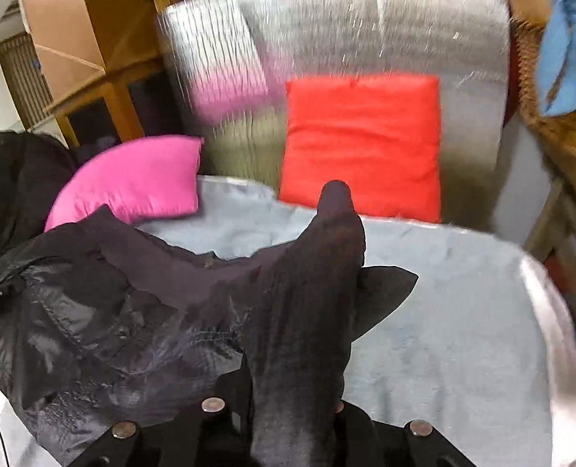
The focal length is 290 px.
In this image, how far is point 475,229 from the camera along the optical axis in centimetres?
81.7

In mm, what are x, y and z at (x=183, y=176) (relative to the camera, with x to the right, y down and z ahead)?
(-211, -122, 564)

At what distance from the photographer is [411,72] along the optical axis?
0.609 m

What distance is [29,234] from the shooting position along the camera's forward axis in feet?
1.653

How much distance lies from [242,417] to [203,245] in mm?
496

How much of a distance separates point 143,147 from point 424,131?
0.656 metres

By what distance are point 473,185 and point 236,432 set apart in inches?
35.08

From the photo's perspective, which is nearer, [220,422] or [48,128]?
[220,422]

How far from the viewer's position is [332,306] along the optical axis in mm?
96

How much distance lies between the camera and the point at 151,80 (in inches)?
31.42

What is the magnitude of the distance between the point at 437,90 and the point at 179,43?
0.742m

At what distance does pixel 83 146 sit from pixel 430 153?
1.061 m

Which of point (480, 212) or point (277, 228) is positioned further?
point (480, 212)

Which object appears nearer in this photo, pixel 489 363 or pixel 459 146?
pixel 489 363

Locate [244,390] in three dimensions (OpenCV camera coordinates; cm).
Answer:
(-1.3, 4.8, 7.9)

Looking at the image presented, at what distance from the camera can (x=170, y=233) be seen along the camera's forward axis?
0.562m

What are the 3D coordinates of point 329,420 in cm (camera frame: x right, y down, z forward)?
(1.2, 5.1, 6.8)

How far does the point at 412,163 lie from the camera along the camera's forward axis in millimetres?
596

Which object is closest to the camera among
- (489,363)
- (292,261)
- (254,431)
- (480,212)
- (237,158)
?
(254,431)

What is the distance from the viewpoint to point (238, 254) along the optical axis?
0.537 meters

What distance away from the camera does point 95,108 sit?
0.715 meters

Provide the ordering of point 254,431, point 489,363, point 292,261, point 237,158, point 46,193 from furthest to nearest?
point 237,158 → point 46,193 → point 489,363 → point 292,261 → point 254,431

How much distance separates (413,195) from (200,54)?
721mm
